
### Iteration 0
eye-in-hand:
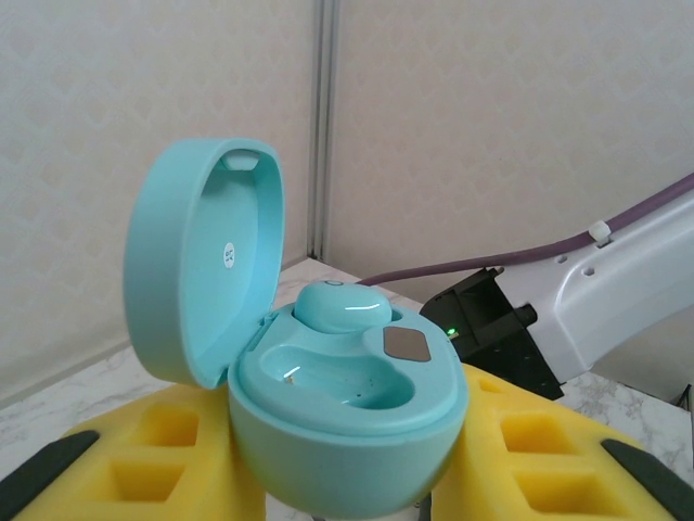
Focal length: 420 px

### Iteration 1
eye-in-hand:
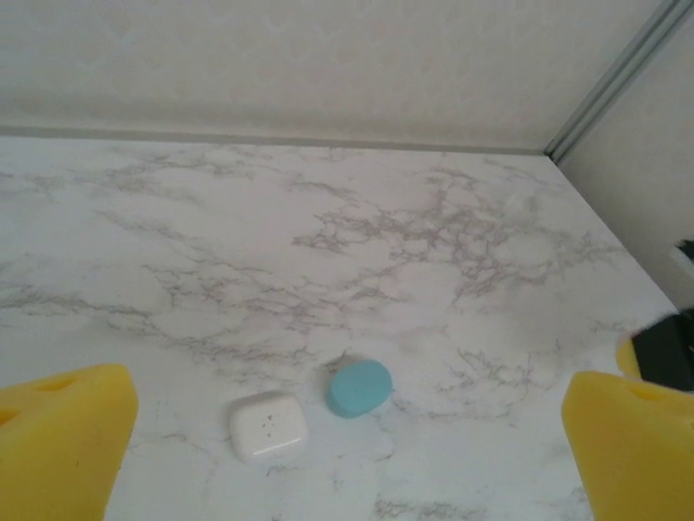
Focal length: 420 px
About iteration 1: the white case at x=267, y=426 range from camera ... 323 mm
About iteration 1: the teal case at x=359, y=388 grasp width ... 41 mm
